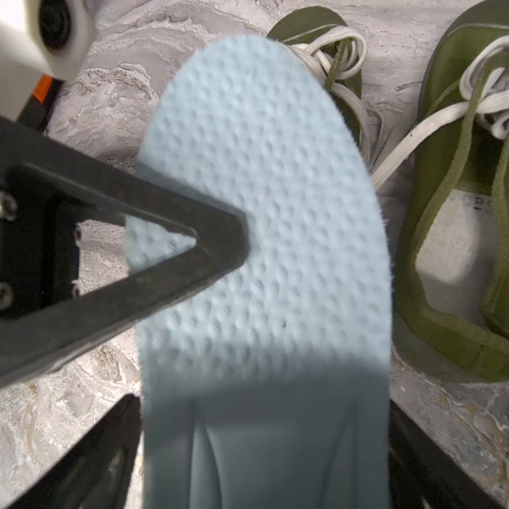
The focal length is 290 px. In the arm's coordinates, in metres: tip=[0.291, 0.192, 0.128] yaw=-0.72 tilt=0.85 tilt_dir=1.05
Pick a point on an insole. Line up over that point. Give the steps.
Insole: pixel (267, 356)
Spot straight below the gripper: (257, 411)
Gap right in the picture: about 0.007 m
Gap up in the picture: about 0.016 m
Picture right, in the arm's axes = (cos(yaw), sin(yaw)) = (cos(-0.72), sin(-0.72)) = (0.752, -0.659)
Picture up, in the arm's axes = (-sin(yaw), cos(yaw)) = (0.659, 0.752)
Move = gap right * picture right + gap up * picture up = 0.007 * (0.752, -0.659) + 0.016 * (0.659, 0.752) = (0.016, 0.007) m
New position = tip + move = (0.291, 0.192) + (0.016, 0.007) = (0.307, 0.199) m
Length of the move = sqrt(0.016^2 + 0.007^2) = 0.017 m
Already lined up (within 0.02 m)? 0.017 < 0.02, so yes
